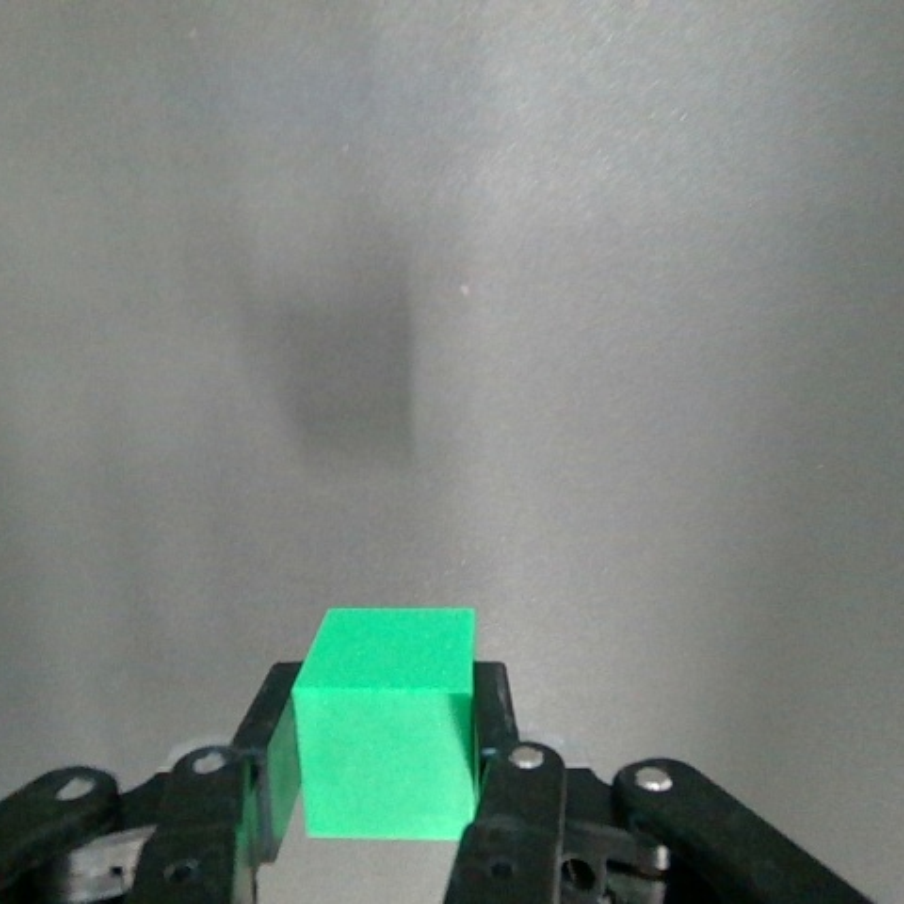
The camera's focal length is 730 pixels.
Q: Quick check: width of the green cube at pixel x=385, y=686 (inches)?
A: 1.3 in
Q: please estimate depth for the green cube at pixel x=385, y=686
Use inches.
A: 5.4 in
